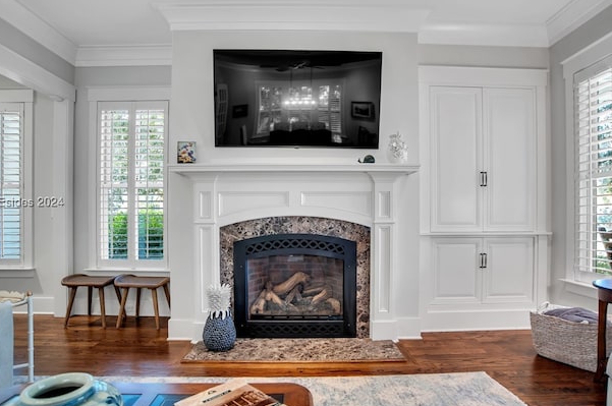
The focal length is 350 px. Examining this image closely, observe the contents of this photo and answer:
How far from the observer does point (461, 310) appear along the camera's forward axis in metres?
3.37

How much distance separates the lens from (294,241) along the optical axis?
122 inches

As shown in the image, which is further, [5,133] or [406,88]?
[5,133]

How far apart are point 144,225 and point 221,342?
1742 millimetres

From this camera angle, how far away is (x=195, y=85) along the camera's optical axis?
312 cm

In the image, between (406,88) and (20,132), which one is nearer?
(406,88)

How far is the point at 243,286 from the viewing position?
3.07 metres

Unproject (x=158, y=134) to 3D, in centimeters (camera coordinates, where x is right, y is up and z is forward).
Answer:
(-159, 73, 381)

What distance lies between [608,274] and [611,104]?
4.55ft

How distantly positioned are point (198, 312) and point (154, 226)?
4.09 feet

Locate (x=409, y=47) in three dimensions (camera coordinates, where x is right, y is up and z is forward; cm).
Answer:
(94, 140, 316)

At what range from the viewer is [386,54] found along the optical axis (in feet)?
10.3

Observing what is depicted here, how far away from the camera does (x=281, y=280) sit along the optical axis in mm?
3185

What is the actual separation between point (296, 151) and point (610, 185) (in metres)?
2.60

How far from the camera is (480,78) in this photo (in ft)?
11.2

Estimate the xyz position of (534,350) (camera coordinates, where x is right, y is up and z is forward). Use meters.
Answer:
(1.86, -1.20, 2.84)

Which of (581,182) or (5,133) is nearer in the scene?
(581,182)

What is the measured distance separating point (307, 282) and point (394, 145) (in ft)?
4.74

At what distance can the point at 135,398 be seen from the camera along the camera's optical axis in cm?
133

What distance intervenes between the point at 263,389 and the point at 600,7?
3.80 meters

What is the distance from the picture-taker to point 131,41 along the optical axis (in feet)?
12.1
